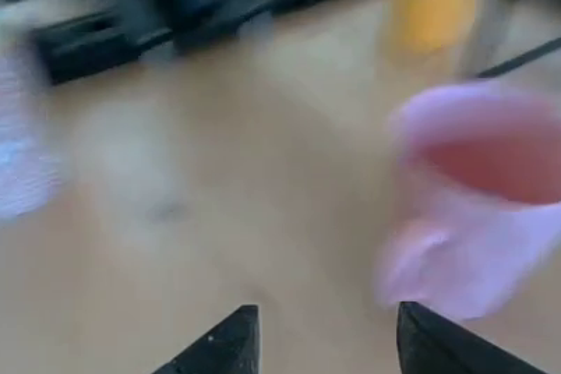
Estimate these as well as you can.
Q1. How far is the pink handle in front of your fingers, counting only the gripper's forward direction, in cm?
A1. 10.1 cm

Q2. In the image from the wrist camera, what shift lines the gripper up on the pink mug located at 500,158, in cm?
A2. Right 10.1 cm and up 1.9 cm

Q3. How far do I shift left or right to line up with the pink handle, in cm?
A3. Right 5.1 cm

